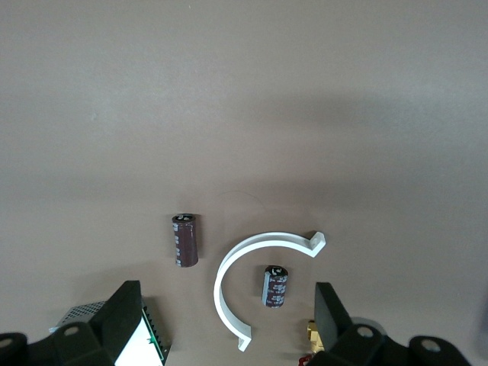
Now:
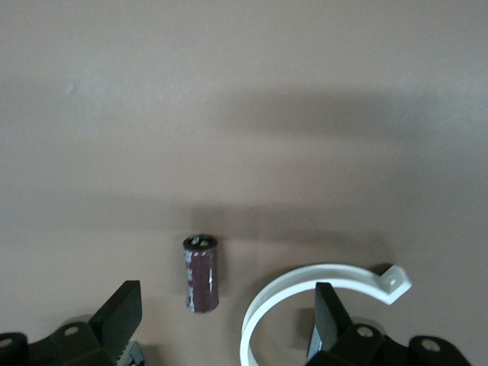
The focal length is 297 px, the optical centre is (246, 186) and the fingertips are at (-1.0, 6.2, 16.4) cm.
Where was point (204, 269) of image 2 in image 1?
[186, 236]
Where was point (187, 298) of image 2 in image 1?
[176, 258]
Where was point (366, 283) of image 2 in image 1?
[299, 244]
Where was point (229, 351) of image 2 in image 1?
[207, 299]
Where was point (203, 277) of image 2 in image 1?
[186, 242]
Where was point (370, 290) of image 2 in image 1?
[300, 248]
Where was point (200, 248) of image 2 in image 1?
[184, 221]
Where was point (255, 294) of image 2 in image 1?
[223, 256]
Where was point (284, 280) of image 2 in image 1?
[243, 244]
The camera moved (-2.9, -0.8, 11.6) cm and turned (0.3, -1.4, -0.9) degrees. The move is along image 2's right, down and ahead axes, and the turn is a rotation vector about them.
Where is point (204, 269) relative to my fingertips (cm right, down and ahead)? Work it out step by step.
Same point in image 1: (186, 236)
Lens distortion: small
Corrected for the turn = (186, 236) rotated by (-0.3, 1.4, 0.9) degrees = (193, 236)
Parallax in y = 236 − 269 = -33 px
Pixels from centre = 236 − 186 = 50 px
Depth = (focal length × move down − pixels from centre × move ahead) ÷ parallax = (297 × (-0.8) − 50 × 11.6) ÷ (-33) = (-237.6 − 580) ÷ (-33) = -817.6 ÷ (-33) = 24.8 cm
Right of the camera = (x − centre x) × depth ÷ focal length = (204 − 246) × 24.8 ÷ 297 = -3.5 cm
Down from the camera = (y − centre y) × depth ÷ focal length = (269 − 186) × 24.8 ÷ 297 = 6.9 cm
From the fingertips = (right, down, depth) − fingertips = (-3.5, 6.9, 24.8) − (-1.0, 6.2, 16.4) = (-2.5, 0.7, 8.4) cm
Would the fingertips close on that exact spot? no
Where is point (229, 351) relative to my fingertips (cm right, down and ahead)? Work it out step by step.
Same point in image 1: (207, 299)
Lens distortion: small
Corrected for the turn = (207, 299) rotated by (-0.3, 1.4, 0.9) degrees = (213, 300)
Parallax in y = 300 − 351 = -51 px
Pixels from centre = 300 − 186 = 114 px
Depth = (focal length × move down − pixels from centre × move ahead) ÷ parallax = (297 × (-0.8) − 114 × 11.6) ÷ (-51) = (-237.6 − 1322.4) ÷ (-51) = -1560 ÷ (-51) = 30.6 cm
Right of the camera ≈ -1.8 cm
Down from the camera ≈ 17.2 cm
From the fingertips = (right, down, depth) − fingertips = (-1.8, 17.2, 30.6) − (-1.0, 6.2, 16.4) = (-0.8, 11.0, 14.2) cm
Would the fingertips close on that exact spot? no
